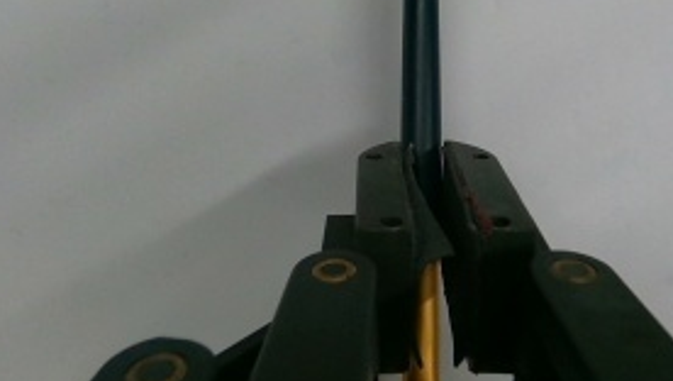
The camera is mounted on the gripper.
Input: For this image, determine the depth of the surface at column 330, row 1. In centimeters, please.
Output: 11.9 centimeters.
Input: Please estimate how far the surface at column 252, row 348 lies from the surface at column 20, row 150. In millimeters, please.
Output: 80 millimeters.
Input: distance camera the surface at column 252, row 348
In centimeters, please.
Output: 6.9 centimeters.
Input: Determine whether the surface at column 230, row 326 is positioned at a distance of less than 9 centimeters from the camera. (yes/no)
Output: No.
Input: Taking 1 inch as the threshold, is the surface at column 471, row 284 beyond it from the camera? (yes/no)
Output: Yes.
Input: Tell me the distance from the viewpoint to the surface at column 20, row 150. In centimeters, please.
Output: 11.7 centimeters.
